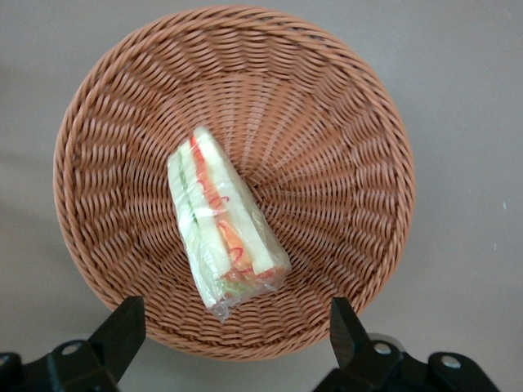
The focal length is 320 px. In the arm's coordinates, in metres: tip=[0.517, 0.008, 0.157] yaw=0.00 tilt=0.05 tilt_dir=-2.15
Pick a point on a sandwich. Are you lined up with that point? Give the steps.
Sandwich: at (223, 229)
Where the gripper would land: (244, 278)
Offset right in the image ≈ -0.014 m
Offset up in the image ≈ 0.024 m
Image right, in the arm's axes = (cos(yaw), sin(yaw)) = (cos(0.00), sin(0.00)) = (1.000, 0.000)
Image up, in the arm's axes = (-sin(yaw), cos(yaw)) = (0.000, 1.000)
Move = offset right · image right + offset up · image up = -0.014 · (1.000, 0.000) + 0.024 · (0.000, 1.000) = (-0.014, 0.024) m
New position = tip + move = (0.517, 0.008) + (-0.014, 0.024) = (0.503, 0.032) m
Distance to move = √((-0.014)² + 0.024²) = 0.028 m
Lined up (within 0.02 m)? 0.028 ≥ 0.02, so no
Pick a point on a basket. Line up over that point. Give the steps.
Basket: at (352, 122)
Where the gripper would land: (244, 278)
Offset right in the image ≈ 0.086 m
Offset up in the image ≈ 0.092 m
Image right, in the arm's axes = (cos(yaw), sin(yaw)) = (cos(0.00), sin(0.00)) = (1.000, 0.000)
Image up, in the arm's axes = (-sin(yaw), cos(yaw)) = (0.000, 1.000)
Move = offset right · image right + offset up · image up = 0.086 · (1.000, 0.000) + 0.092 · (0.000, 1.000) = (0.086, 0.092) m
New position = tip + move = (0.517, 0.008) + (0.086, 0.092) = (0.603, 0.100) m
Distance to move = √(0.086² + 0.092²) = 0.126 m
Already lined up (within 0.02 m)? 0.126 ≥ 0.02, so no
